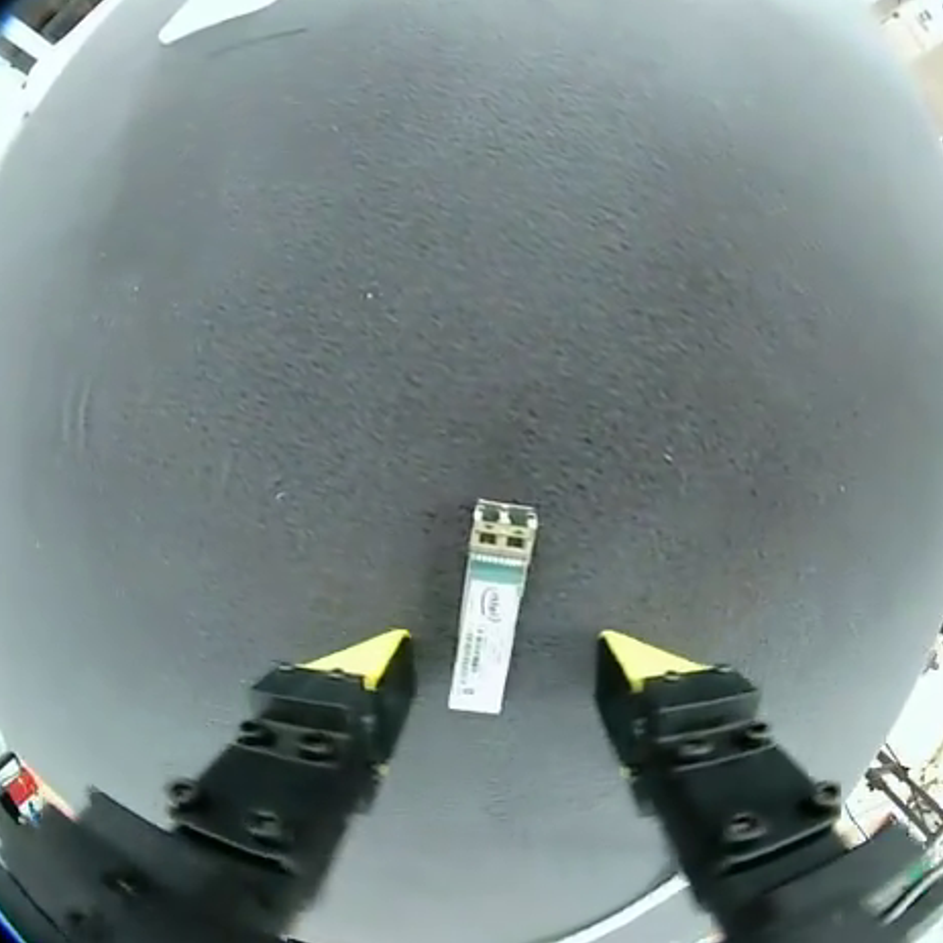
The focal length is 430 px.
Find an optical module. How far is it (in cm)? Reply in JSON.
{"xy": [487, 630], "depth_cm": 9.8}
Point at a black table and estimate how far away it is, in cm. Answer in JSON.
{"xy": [445, 284], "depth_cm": 9.7}
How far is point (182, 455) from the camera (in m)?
0.099
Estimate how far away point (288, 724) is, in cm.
6.6
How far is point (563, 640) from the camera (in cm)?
10.8
